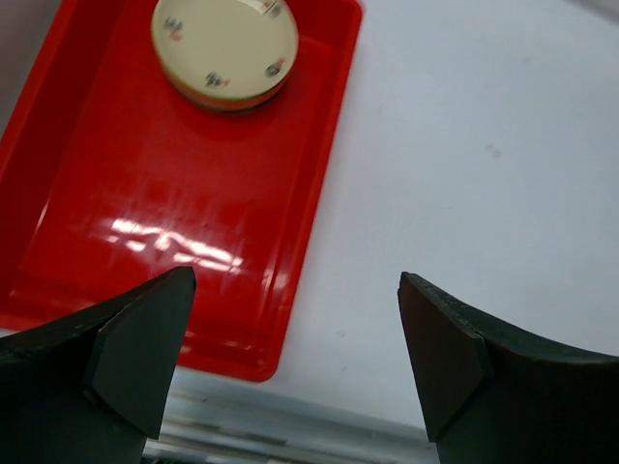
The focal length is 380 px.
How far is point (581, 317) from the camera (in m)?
0.524
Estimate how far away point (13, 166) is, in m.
0.334
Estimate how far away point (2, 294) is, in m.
0.360
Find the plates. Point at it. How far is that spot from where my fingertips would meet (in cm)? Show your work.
Where the fingertips would meet: pixel (294, 278), depth ≈ 14.9 cm
Plates: pixel (224, 48), depth ≈ 41.0 cm
Ahead = object depth − fingertip depth = 41.0 − 14.9 = 26.1 cm
Right of the fingertips ≈ -8.6 cm
Down from the fingertips ≈ -21.9 cm
Total distance = √(ahead² + right² + down²) = √(26.1² + (-8.6)² + (-21.9)²) = 35.1 cm
